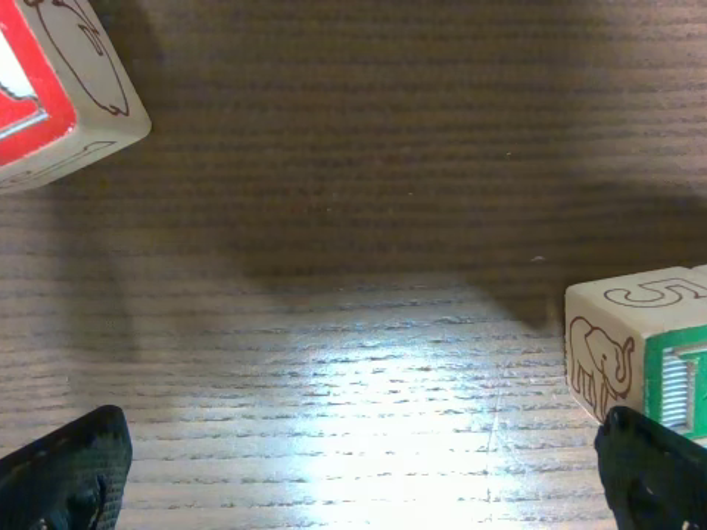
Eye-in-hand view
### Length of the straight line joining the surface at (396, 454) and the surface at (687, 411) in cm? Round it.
approx. 6 centimetres

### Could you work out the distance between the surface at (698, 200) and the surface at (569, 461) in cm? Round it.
approx. 7 centimetres

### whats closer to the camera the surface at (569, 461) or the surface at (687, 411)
the surface at (687, 411)

